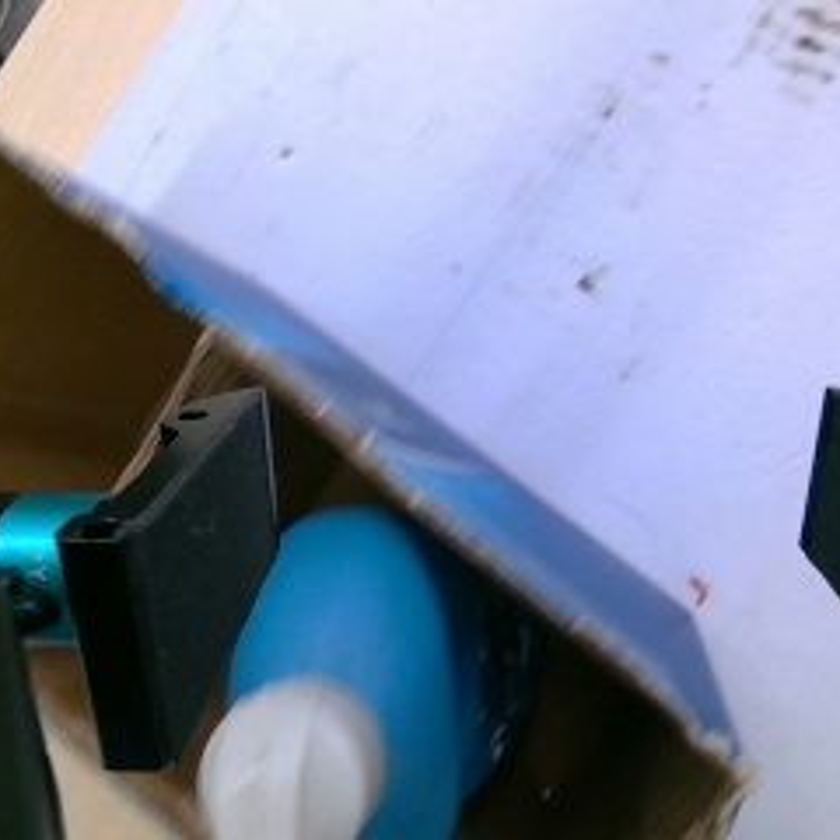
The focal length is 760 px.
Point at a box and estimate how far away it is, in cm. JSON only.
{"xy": [19, 327], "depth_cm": 25.7}
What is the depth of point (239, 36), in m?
0.366
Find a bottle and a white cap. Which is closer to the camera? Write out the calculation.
Bottle: pixel (386, 652), depth: about 15.2 cm
White cap: pixel (292, 768), depth: about 12.6 cm
Depths: 12.6 < 15.2
Closer to the camera: white cap
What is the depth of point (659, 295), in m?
0.322
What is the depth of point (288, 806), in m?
0.123
